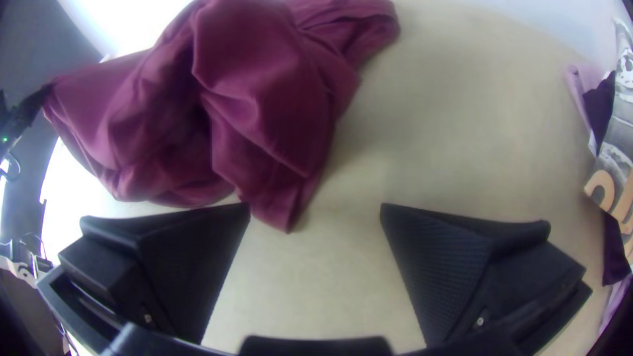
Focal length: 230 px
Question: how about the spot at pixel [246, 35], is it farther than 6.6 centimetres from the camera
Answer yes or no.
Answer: yes

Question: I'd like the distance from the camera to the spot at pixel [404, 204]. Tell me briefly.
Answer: Maybe 12.3 centimetres.

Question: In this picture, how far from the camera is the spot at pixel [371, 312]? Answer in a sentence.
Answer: I'd estimate 10.0 centimetres.

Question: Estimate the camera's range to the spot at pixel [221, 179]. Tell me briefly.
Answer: 13.1 centimetres.

